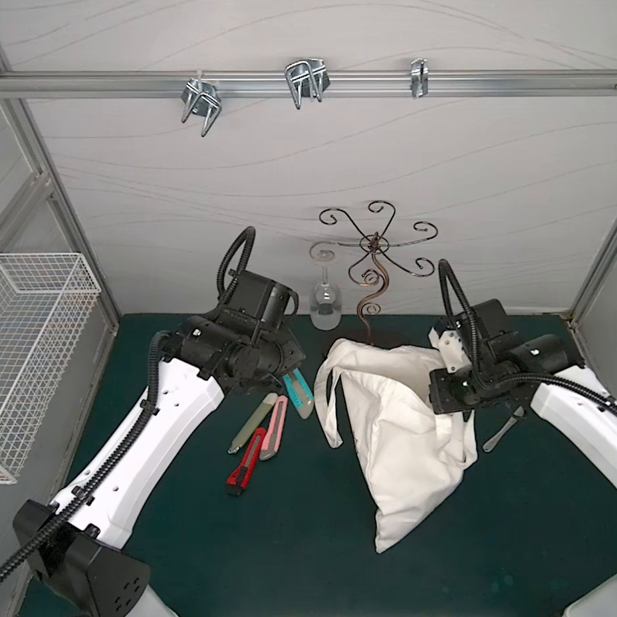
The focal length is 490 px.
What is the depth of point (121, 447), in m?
0.444
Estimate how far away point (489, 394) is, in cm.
64.7
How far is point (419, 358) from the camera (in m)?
0.842
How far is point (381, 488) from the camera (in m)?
0.805
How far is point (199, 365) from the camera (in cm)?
49.5
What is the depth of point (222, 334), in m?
0.519
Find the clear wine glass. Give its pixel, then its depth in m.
(323, 302), 0.970 m
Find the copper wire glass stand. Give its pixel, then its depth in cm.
(368, 268), 85.5 cm
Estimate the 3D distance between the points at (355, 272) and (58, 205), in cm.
63.0
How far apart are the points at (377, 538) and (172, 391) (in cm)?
52.2
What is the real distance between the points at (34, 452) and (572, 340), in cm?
115.6
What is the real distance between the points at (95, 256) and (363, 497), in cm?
81.5
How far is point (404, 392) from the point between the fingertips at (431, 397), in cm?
8.2
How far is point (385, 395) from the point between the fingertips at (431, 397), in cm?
10.5
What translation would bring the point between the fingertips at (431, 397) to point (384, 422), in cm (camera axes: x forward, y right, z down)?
-5.9, -8.6, 3.4
